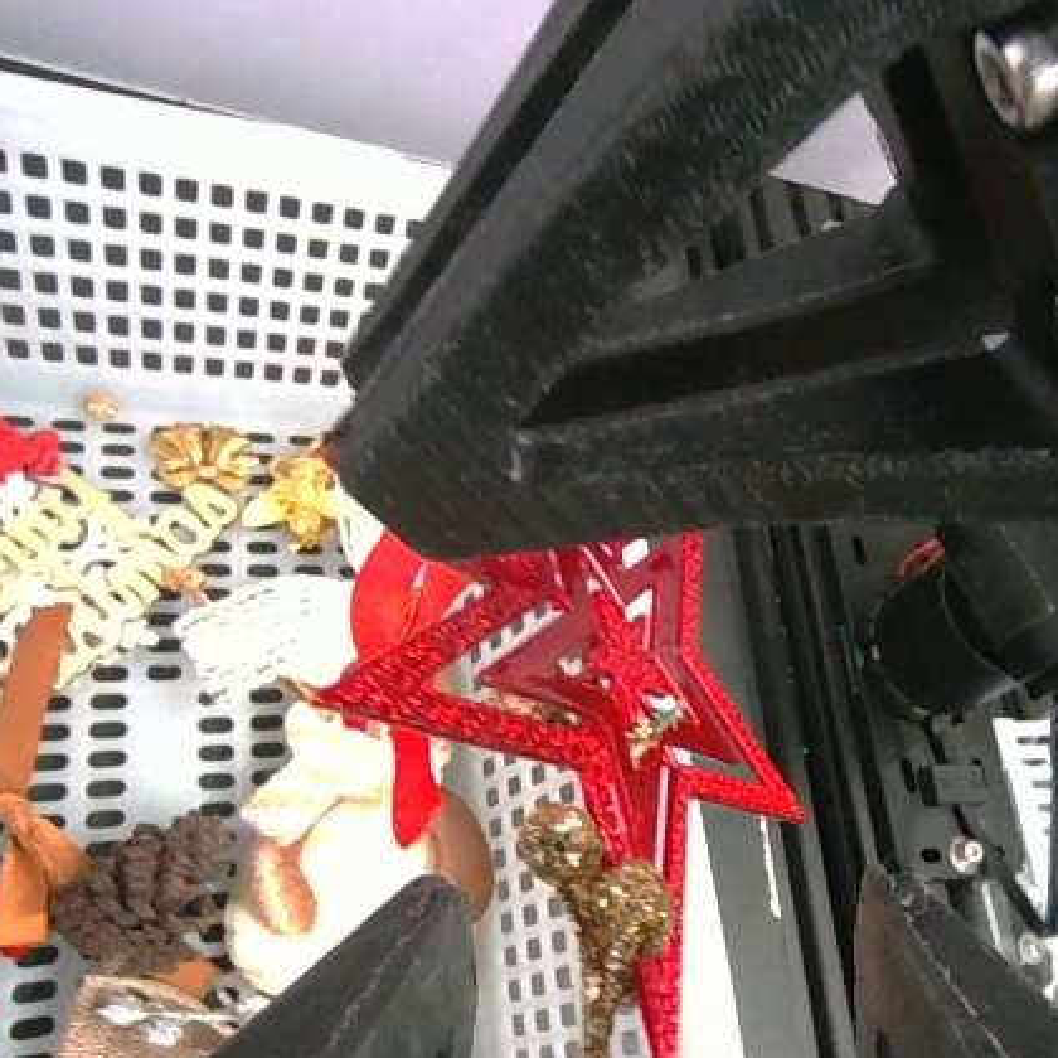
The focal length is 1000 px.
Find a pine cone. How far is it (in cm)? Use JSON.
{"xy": [134, 910], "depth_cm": 25.8}
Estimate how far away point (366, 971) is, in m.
0.071
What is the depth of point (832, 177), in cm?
59.8
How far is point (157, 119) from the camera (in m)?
0.297
